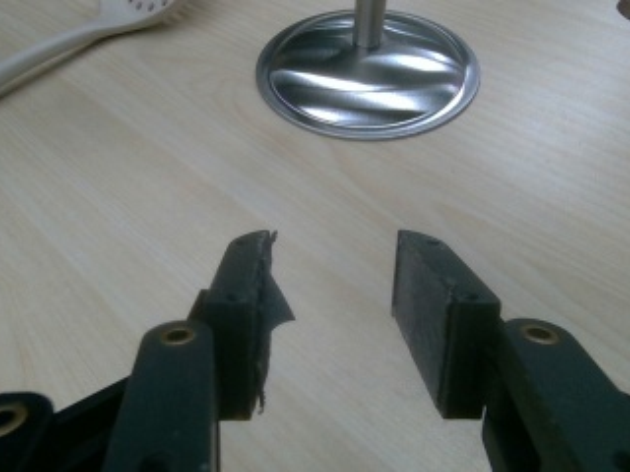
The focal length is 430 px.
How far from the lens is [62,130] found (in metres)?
0.260

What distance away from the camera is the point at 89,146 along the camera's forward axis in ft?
0.823

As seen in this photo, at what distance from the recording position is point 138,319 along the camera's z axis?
188mm

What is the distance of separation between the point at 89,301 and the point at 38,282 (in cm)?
3.1

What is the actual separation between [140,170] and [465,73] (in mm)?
206

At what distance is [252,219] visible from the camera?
0.217m

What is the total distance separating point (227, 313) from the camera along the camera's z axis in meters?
0.073

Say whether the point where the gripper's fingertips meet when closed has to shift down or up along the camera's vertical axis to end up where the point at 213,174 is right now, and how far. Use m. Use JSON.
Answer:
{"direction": "up", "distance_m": 0.041}

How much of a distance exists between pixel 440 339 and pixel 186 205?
0.579 feet

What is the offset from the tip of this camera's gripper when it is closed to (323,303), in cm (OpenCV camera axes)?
(0.0, 2.4, 7.8)

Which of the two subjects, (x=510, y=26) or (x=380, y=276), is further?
(x=510, y=26)

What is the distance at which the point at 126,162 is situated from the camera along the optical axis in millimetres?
243

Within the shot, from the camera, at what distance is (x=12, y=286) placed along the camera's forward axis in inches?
7.79

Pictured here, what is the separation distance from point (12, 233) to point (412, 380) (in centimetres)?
21.0

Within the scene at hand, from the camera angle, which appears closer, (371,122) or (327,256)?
(327,256)

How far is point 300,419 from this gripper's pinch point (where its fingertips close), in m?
0.082

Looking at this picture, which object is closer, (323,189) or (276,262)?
(276,262)

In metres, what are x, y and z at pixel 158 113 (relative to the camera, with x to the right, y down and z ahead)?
(-0.099, -0.078, 0.266)

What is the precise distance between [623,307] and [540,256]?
0.037 metres

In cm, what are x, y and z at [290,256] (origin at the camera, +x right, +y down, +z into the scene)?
(-1.2, 1.0, 20.4)

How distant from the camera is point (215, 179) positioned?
0.766 feet

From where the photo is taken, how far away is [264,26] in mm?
319

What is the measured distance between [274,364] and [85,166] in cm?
16.4

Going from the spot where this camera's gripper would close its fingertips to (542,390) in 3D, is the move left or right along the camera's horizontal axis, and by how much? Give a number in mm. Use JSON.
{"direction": "right", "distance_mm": 26}

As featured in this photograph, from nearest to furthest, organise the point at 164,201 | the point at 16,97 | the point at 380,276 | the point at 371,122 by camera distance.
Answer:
the point at 380,276 → the point at 164,201 → the point at 371,122 → the point at 16,97

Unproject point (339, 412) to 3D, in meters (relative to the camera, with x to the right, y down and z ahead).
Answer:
(0.009, 0.068, 0.165)

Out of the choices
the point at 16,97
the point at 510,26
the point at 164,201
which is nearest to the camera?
the point at 164,201
